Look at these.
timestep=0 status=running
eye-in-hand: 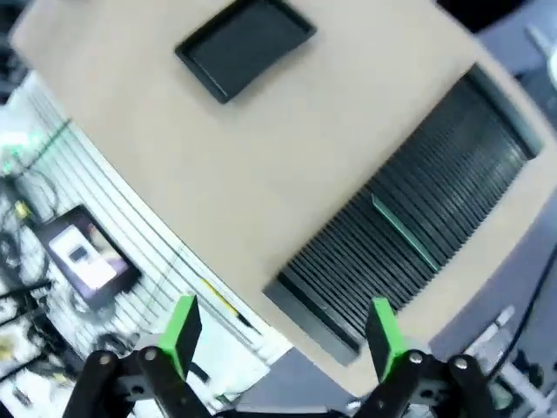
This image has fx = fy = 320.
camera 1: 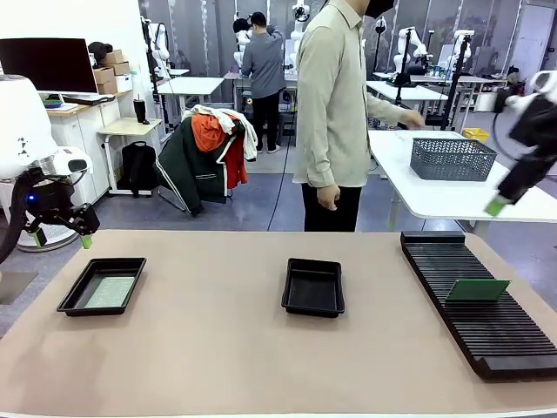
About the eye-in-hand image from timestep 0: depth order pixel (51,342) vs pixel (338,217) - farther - pixel (51,342)
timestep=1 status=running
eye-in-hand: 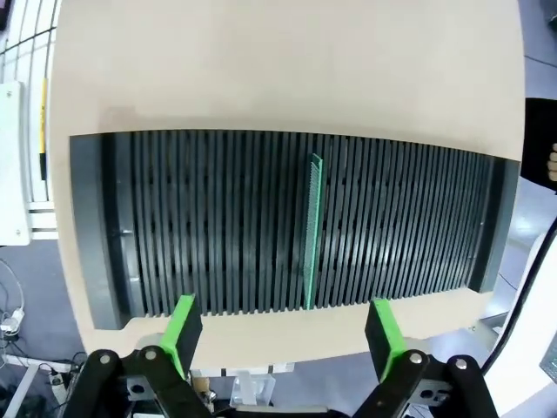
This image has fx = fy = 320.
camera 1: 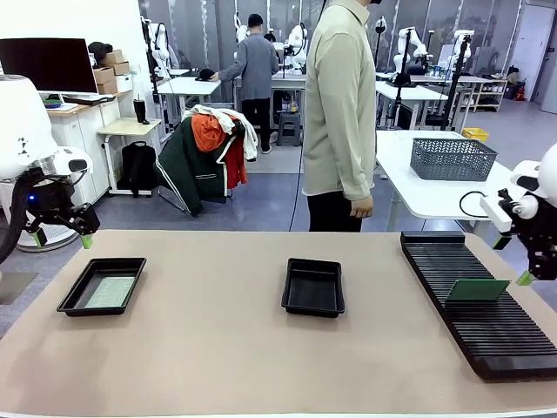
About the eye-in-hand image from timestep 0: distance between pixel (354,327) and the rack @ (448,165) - 28.3 cm
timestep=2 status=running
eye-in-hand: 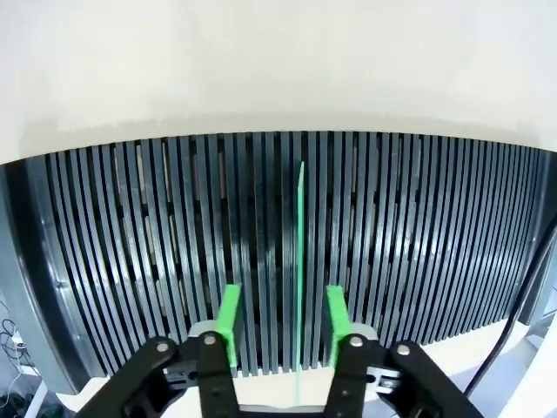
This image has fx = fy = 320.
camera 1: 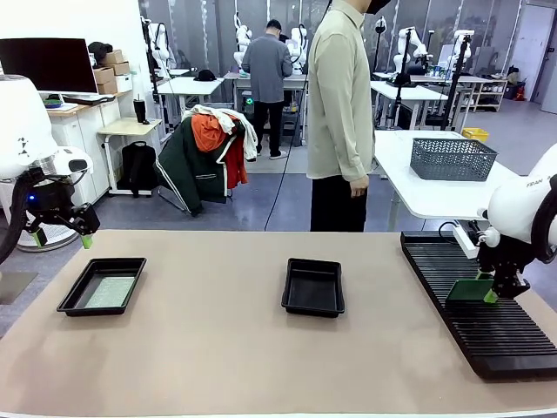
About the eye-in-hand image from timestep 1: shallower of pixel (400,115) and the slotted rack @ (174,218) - the slotted rack @ (174,218)
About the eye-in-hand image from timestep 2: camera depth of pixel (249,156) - 17.7 cm
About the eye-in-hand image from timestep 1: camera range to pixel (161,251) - 26.9 cm
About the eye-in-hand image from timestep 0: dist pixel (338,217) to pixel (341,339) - 17.9 cm
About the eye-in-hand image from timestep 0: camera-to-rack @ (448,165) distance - 41.3 cm
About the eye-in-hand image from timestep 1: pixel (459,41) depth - 29.3 cm
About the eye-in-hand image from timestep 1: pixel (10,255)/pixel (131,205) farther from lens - pixel (10,255)
